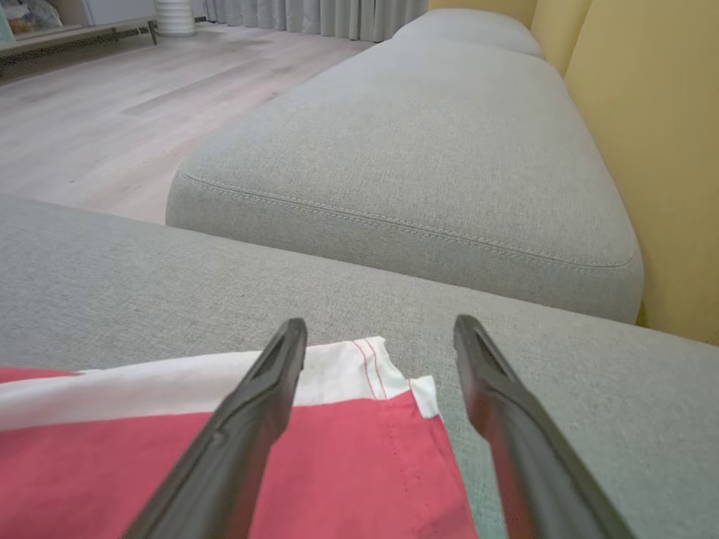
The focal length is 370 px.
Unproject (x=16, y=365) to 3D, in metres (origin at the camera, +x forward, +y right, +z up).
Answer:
(0.164, -0.155, -0.043)

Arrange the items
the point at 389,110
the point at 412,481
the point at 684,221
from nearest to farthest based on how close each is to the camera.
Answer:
1. the point at 412,481
2. the point at 684,221
3. the point at 389,110

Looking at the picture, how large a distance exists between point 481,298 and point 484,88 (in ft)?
1.897

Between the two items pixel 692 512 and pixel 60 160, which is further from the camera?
pixel 60 160

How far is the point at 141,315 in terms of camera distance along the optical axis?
0.648 ft

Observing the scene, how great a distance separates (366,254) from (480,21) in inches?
69.18

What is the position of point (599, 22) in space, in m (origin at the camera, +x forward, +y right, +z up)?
(0.908, 0.591, 0.610)

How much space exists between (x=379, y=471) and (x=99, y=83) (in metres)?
2.310

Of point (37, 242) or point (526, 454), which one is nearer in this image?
point (526, 454)

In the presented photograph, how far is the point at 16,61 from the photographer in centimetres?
209.4

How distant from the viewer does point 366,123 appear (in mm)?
496

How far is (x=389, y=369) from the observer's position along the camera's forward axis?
169 mm

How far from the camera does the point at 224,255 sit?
0.258 meters

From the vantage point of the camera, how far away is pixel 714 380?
0.198m

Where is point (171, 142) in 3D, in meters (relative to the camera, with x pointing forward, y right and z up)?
(1.330, -0.648, 0.437)

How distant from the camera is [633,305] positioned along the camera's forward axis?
36.1cm

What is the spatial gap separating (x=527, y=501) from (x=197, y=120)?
1704 millimetres

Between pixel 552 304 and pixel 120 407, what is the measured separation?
1.170ft

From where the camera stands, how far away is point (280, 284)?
233 millimetres

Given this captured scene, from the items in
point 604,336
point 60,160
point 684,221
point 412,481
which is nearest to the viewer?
point 412,481

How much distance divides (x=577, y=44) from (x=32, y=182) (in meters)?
1.611

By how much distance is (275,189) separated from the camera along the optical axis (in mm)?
408

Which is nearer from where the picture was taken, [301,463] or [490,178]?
[301,463]
